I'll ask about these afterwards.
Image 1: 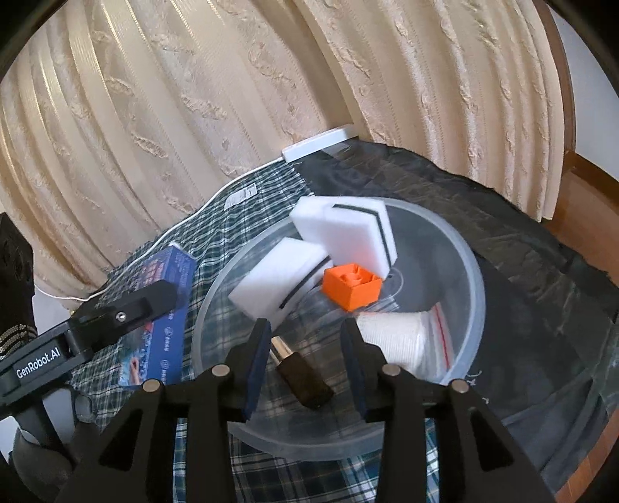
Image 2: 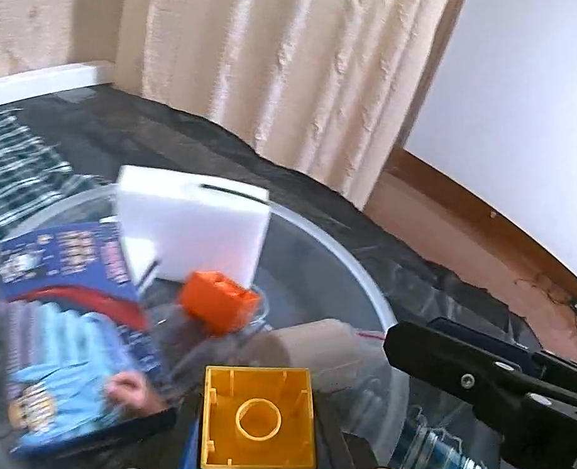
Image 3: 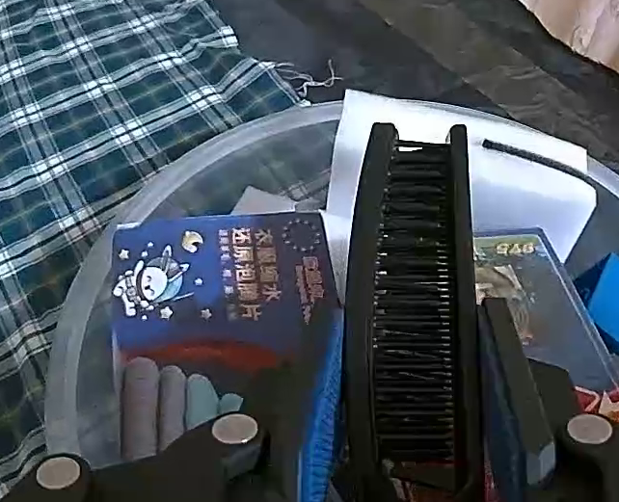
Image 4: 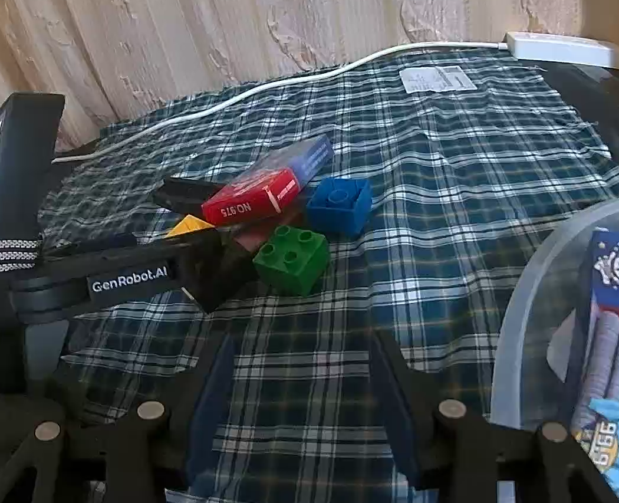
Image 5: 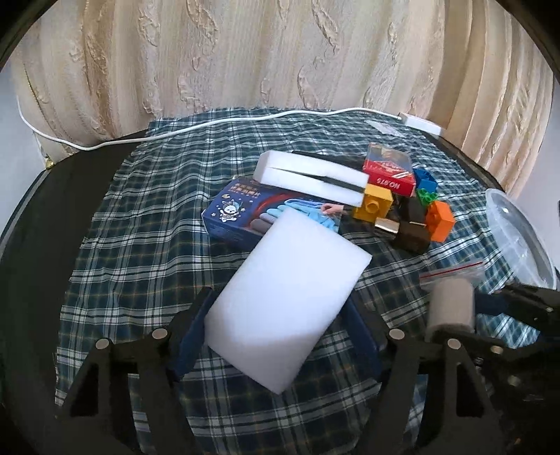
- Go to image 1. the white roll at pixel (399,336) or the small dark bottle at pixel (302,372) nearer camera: white roll
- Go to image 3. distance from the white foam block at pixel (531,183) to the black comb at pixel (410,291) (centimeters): 7.5
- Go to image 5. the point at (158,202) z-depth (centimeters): 20.4
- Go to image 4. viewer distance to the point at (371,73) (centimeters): 40.8
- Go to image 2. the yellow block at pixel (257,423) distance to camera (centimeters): 9.6
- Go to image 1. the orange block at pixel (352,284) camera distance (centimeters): 16.3
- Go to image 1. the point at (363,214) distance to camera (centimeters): 16.1
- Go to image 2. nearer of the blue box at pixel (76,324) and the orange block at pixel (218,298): blue box
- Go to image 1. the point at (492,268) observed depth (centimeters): 14.7
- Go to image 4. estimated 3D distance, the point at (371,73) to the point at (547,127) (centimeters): 23.2
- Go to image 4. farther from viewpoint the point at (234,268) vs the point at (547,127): point at (547,127)
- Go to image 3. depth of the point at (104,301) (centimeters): 17.5
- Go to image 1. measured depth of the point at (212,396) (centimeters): 6.2
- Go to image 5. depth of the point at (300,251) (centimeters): 10.5
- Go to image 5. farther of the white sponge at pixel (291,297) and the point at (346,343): point at (346,343)
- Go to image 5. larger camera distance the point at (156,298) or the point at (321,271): point at (156,298)
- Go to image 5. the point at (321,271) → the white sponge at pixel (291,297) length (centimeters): 1.9
